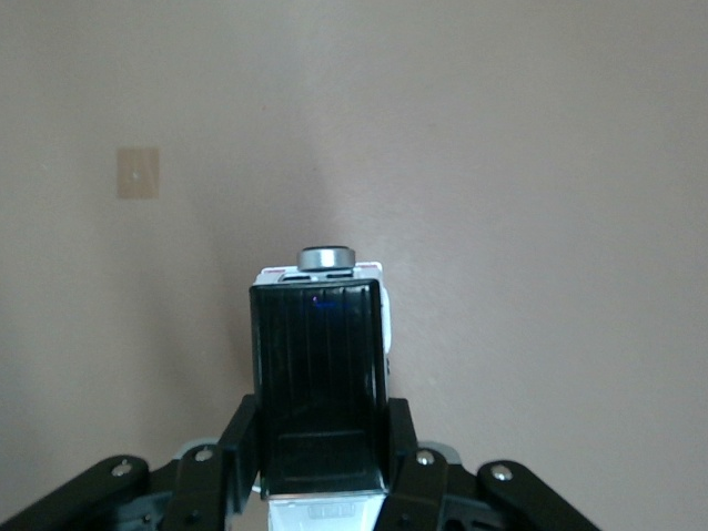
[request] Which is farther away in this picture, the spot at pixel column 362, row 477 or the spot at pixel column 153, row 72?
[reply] The spot at pixel column 153, row 72 is deeper.
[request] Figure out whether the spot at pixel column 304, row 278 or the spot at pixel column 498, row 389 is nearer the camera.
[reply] Pretty sure it's the spot at pixel column 304, row 278.
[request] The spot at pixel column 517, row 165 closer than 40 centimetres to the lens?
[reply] Yes.
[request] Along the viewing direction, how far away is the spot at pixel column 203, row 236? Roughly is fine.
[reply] Close to 24 centimetres.
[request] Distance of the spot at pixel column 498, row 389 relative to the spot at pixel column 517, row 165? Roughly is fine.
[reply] It's about 13 centimetres.
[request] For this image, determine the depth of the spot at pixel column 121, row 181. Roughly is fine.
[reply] The depth is 24 centimetres.
